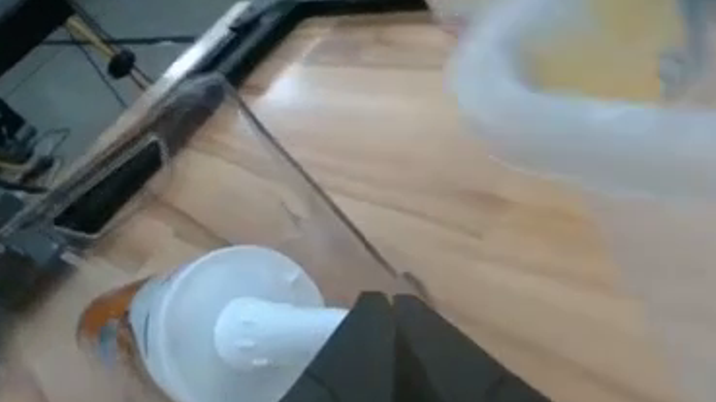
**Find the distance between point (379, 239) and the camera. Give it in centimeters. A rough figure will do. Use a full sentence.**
Point (379, 239) sits 34cm from the camera.

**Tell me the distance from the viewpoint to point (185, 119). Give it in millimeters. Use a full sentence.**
Point (185, 119) lies at roughly 563mm from the camera.

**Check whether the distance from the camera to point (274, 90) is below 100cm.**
Yes

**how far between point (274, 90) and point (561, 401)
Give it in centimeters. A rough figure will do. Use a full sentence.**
The distance from point (274, 90) to point (561, 401) is 38cm.

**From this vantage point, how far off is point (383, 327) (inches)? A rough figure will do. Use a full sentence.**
Relative to the camera, point (383, 327) sits at a depth of 4in.

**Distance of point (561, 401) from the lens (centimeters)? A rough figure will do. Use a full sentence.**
From the lens, point (561, 401) is about 23cm away.

